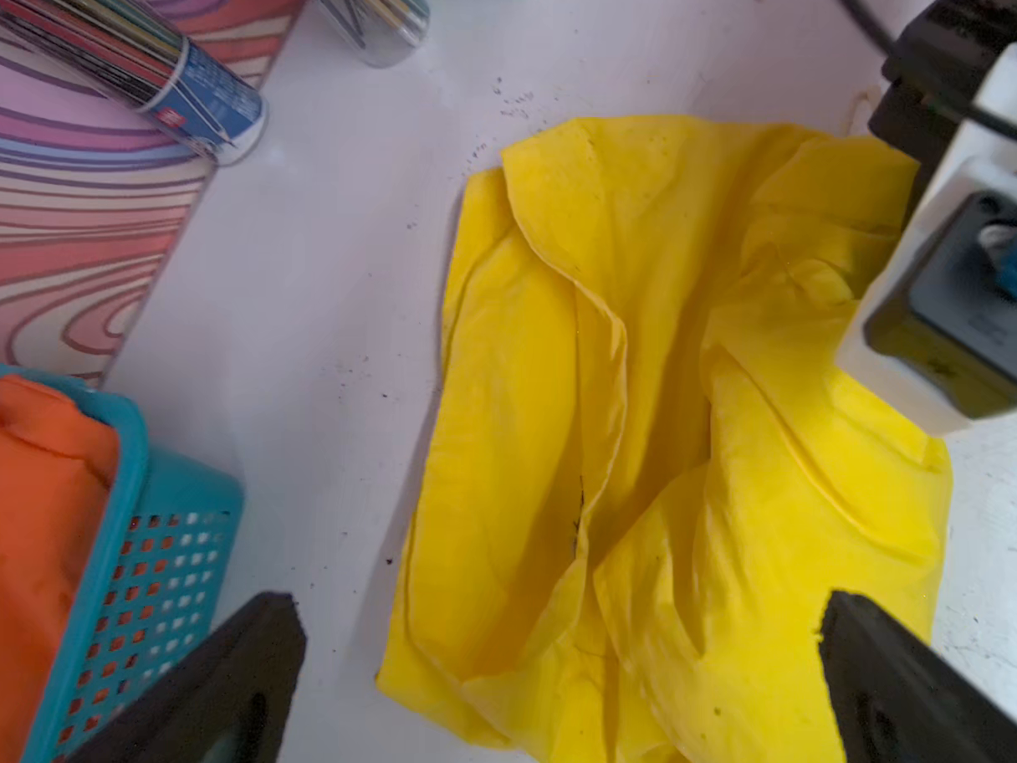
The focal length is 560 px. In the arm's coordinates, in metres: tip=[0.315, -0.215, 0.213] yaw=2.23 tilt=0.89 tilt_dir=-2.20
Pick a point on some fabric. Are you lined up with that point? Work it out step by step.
Fabric: pixel (656, 566)
Where the gripper would land if it went straight down: (671, 581)
Gap right in the image ≈ -0.006 m
Gap up in the image ≈ 0.004 m
Image right, in the arm's axes = (cos(yaw), sin(yaw)) = (cos(2.23), sin(2.23)) = (-0.612, 0.790)
Image up, in the arm's axes = (-sin(yaw), cos(yaw)) = (-0.790, -0.612)
Move = gap right · image right + gap up · image up = -0.006 · (-0.612, 0.790) + 0.004 · (-0.790, -0.612) = (0.001, -0.007) m
Goal = tip + move = (0.315, -0.215) + (0.001, -0.007) = (0.316, -0.222) m
Length of the move = √(0.001² + (-0.007)²) = 0.007 m
Lined up (within 0.02 m)? 0.007 < 0.02, so yes
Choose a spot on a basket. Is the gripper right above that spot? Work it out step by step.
Basket: pixel (159, 556)
Where the gripper would land if it went straight down: (671, 581)
Gap right in the image ≈ -0.264 m
Gap up in the image ≈ 0.007 m
Image right, in the arm's axes = (cos(yaw), sin(yaw)) = (cos(2.23), sin(2.23)) = (-0.612, 0.790)
Image up, in the arm's axes = (-sin(yaw), cos(yaw)) = (-0.790, -0.612)
Move = gap right · image right + gap up · image up = -0.264 · (-0.612, 0.790) + 0.007 · (-0.790, -0.612) = (0.156, -0.213) m
Goal = tip + move = (0.315, -0.215) + (0.156, -0.213) = (0.471, -0.428) m
Length of the move = √(0.156² + (-0.213)²) = 0.264 m
Lined up (within 0.02 m)? 0.264 ≥ 0.02, so no
